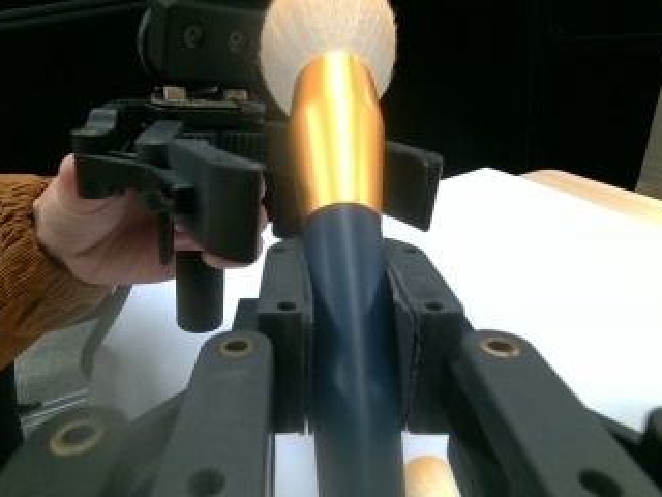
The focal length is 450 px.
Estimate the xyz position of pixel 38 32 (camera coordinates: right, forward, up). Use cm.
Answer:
(-54.8, 79.9, 40.5)

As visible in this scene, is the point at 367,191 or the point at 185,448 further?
the point at 367,191

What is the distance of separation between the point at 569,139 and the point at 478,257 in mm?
900

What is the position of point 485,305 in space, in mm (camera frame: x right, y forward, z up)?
(116, 349, -43)

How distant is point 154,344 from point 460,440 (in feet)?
1.092

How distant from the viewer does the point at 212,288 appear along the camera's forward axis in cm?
23.3

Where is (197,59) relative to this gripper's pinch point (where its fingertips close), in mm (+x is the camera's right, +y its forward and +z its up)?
(-59, 76, 88)

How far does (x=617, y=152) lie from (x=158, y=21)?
133.8 cm

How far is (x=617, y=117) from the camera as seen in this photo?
46.28 inches

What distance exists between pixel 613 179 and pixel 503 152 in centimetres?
38.6

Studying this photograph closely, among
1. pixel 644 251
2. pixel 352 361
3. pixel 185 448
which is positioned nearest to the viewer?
pixel 185 448

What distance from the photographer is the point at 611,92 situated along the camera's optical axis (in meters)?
1.136

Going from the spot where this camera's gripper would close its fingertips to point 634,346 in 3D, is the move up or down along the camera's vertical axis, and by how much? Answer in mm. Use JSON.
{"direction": "down", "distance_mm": 55}

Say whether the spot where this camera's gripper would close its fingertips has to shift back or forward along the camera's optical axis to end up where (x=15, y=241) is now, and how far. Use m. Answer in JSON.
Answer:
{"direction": "forward", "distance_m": 0.130}

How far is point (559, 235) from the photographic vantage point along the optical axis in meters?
0.432

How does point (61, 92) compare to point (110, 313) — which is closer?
point (110, 313)

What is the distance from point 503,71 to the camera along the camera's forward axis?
103.4 centimetres

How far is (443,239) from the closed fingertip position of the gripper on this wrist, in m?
0.363

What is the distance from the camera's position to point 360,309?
79 mm

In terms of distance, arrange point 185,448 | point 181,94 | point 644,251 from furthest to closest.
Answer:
point 644,251
point 181,94
point 185,448

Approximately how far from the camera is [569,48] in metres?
1.059

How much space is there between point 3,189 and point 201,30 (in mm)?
161

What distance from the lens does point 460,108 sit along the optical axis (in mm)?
1022

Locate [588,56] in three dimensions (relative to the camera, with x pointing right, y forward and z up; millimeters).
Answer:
(594, 1073, 443)

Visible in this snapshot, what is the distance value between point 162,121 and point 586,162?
4.137ft

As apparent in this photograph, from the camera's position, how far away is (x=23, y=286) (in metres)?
0.248

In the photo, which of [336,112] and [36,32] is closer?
[336,112]
